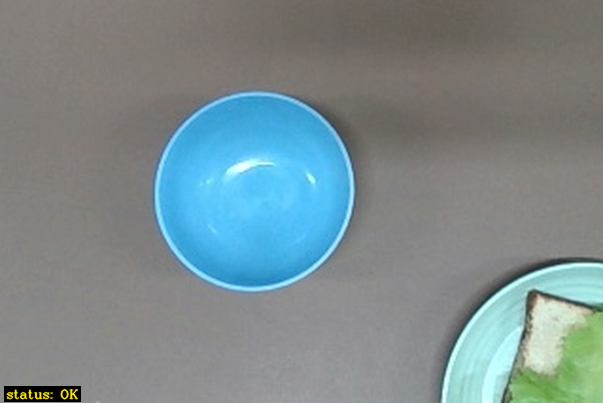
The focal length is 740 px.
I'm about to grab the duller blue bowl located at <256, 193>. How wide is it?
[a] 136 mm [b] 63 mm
a
